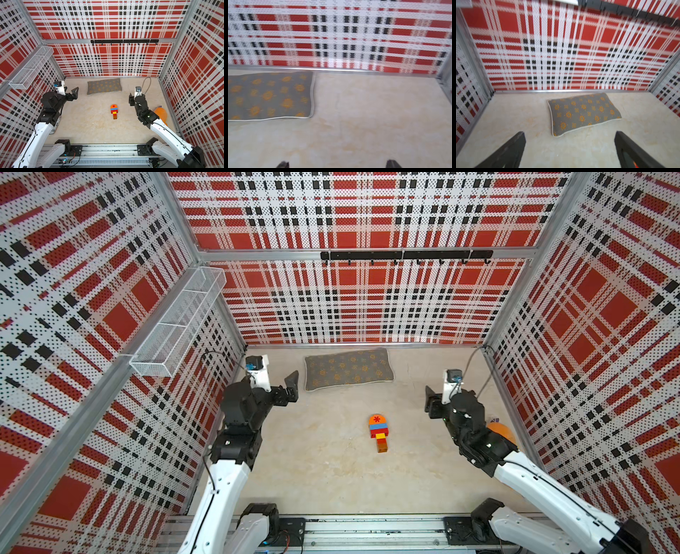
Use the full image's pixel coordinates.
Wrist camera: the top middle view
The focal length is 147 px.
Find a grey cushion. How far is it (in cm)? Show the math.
Position in the image: (247, 96)
Edge pixels: (240, 74), (244, 121)
Apparent span = √((244 - 240)² + (121 - 74)²) = 47 px
True span ≈ 14.2 cm
Depth = focal length · true span / apparent span = 147 · 14.2 / 47 = 44.4 cm
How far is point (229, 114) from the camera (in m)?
0.396
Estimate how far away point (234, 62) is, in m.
0.648
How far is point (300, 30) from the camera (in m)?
0.539
